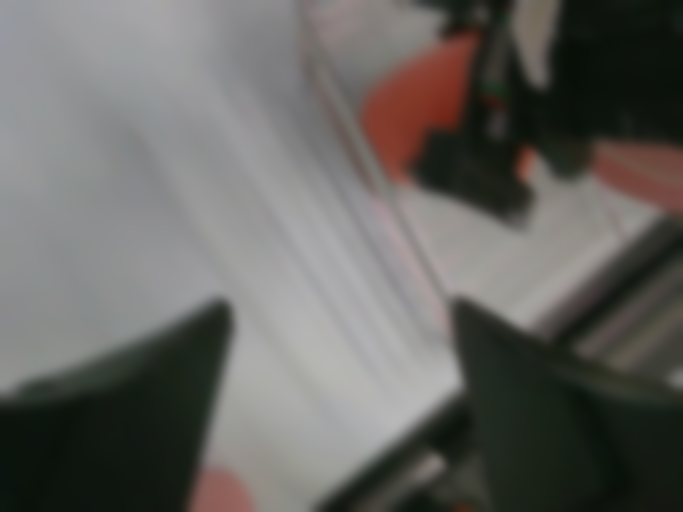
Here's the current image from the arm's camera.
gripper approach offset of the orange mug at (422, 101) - 0.143 m.
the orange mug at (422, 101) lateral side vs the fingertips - Right.
